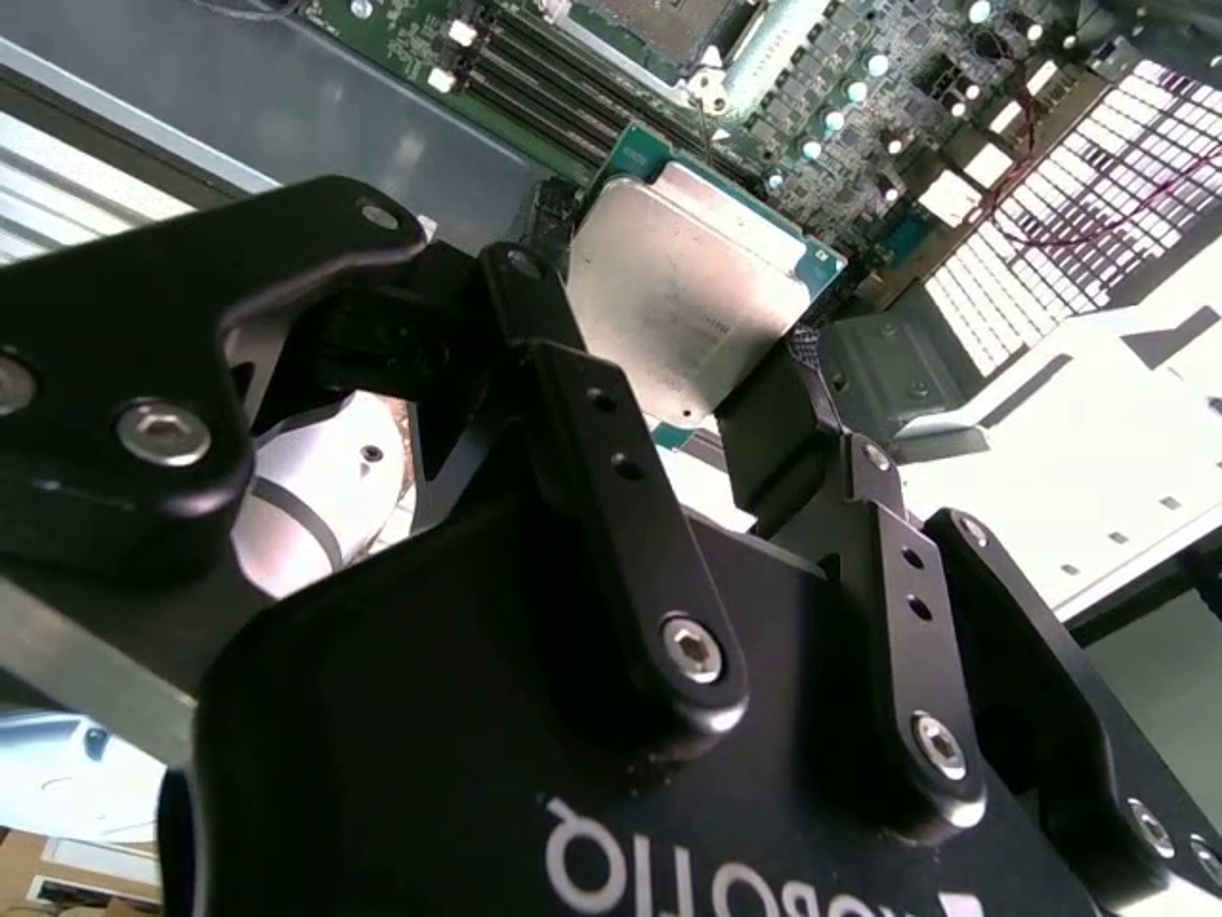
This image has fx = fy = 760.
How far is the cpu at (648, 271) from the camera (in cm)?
15.9
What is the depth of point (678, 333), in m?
0.155
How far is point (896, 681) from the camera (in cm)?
8.1
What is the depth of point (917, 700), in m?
0.081
